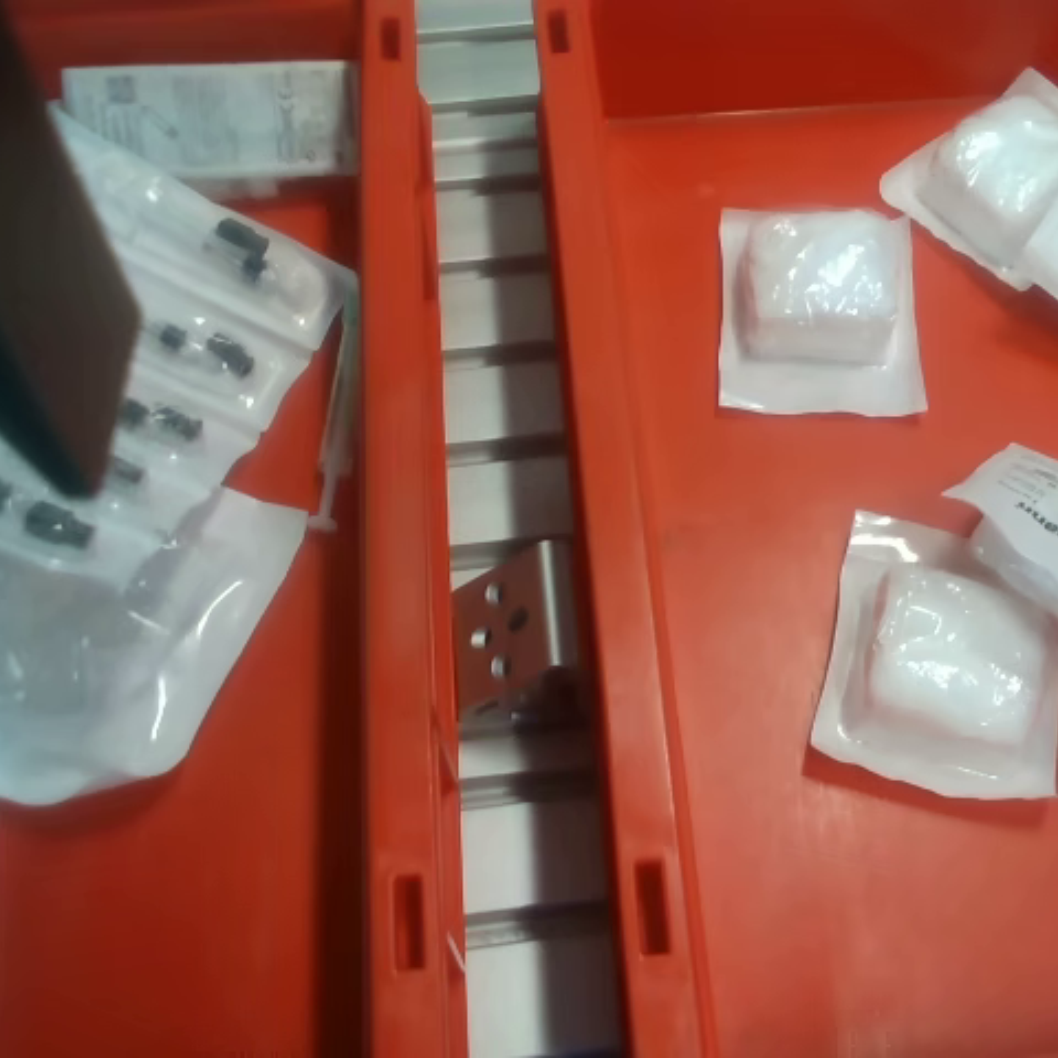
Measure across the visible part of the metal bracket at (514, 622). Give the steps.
Physical span ≈ 4.8 cm
Edges: (511, 558), (520, 716)
Span in the image = √((520 - 511)² + (716 - 558)²) = 158 px
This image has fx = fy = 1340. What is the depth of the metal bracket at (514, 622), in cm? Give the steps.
Depth = focal length × physical span / span in the image = 1340 × 4.8 / 158 = 40.7 cm
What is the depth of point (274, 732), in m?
0.41
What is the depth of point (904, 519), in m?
0.45
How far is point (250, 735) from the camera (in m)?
0.41
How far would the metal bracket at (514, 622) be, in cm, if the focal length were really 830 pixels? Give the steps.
Depth = focal length × physical span / span in the image = 830 × 4.8 / 158 = 25.2 cm
